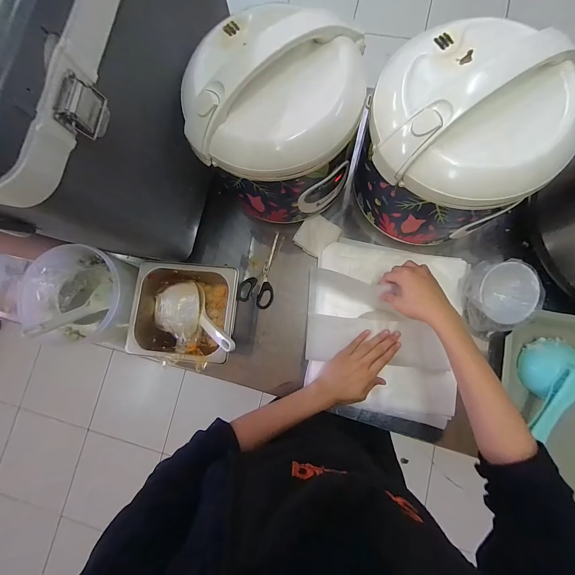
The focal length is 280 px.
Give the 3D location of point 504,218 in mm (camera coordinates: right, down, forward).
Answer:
(415, -133, 529)

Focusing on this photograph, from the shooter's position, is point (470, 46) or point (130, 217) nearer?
point (470, 46)

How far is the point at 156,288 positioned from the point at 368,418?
17.31 inches

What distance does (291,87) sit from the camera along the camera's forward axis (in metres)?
0.344

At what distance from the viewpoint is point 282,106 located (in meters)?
0.349

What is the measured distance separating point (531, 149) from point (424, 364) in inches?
13.72

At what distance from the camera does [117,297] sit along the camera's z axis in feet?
1.447

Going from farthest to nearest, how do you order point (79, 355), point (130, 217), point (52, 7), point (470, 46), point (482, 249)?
point (79, 355), point (482, 249), point (130, 217), point (470, 46), point (52, 7)

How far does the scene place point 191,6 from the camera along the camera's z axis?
41.3 cm

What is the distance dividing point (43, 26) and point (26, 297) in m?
0.402

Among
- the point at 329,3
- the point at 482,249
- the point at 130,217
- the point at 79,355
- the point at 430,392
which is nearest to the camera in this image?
the point at 130,217

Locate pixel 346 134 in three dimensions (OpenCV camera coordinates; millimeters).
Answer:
(77, -201, 363)

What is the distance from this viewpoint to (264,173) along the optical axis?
0.381 meters

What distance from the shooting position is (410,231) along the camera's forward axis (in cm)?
45.5

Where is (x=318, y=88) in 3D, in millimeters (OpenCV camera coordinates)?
(39, -244, 341)

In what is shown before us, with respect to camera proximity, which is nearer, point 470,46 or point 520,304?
point 470,46

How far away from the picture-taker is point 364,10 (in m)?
1.670

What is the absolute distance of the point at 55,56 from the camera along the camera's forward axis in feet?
0.774

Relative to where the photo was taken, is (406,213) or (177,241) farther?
(177,241)

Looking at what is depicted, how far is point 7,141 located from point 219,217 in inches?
17.03

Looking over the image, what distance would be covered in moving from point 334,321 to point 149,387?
150.5cm

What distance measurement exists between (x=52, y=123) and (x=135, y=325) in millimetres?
314

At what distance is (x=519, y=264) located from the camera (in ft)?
1.476
